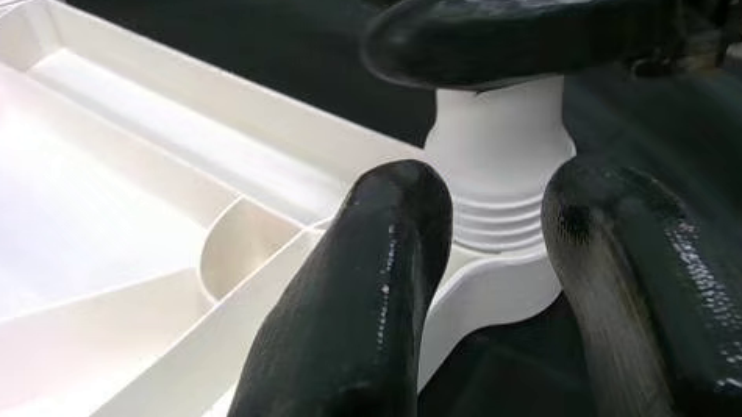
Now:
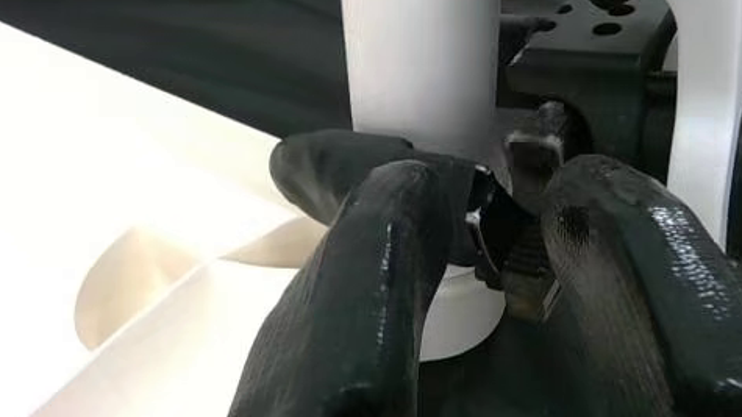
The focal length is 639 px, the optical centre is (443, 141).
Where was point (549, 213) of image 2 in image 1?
on the gripper
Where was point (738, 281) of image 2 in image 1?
on the gripper
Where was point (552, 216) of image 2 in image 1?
on the gripper
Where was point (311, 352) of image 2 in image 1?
on the gripper
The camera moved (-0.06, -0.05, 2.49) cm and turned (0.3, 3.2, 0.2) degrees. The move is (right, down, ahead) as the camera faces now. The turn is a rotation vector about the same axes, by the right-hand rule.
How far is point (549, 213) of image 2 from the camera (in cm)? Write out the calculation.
In image 1: it moves with the camera, so can't triangulate
Estimated depth ≈ 9.7 cm
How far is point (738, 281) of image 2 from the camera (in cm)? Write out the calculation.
In image 1: it moves with the camera, so can't triangulate
Estimated depth ≈ 6.6 cm
